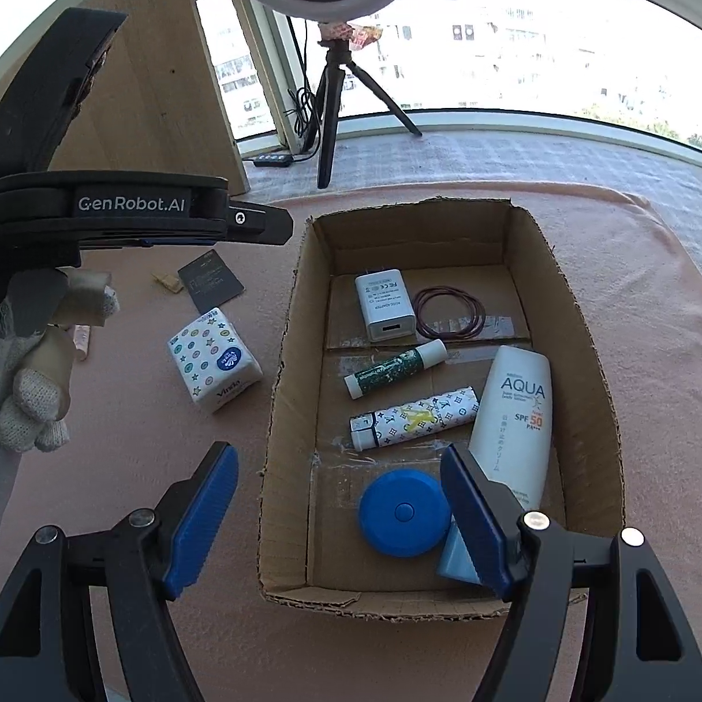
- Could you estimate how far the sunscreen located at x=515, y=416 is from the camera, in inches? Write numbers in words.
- seven inches
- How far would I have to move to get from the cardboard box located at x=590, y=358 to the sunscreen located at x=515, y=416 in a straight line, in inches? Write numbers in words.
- two inches
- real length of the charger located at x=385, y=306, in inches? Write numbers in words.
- two inches
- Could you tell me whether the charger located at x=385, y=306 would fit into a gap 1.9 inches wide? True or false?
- true
